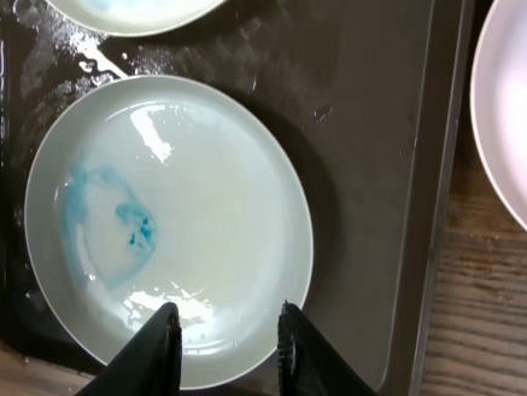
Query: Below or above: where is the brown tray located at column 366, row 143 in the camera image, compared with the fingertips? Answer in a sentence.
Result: The brown tray located at column 366, row 143 appears above the fingertips in the camera image.
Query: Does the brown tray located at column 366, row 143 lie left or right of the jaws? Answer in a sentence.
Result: That's right.
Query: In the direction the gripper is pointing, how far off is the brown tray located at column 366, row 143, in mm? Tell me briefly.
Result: 123 mm from the fingertips.
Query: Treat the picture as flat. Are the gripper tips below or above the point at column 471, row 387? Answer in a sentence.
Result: In the picture, the gripper tips are above the point at column 471, row 387.
